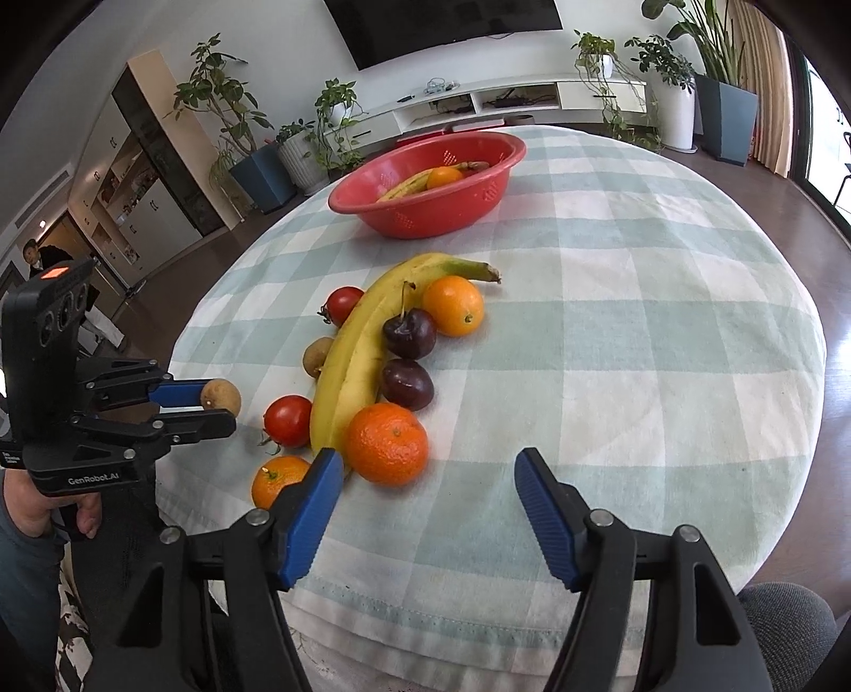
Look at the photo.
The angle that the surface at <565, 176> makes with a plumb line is 90 degrees.
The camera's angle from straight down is 44 degrees.
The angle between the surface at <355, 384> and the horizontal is 49 degrees.
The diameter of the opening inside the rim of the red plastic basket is 18.2 centimetres.
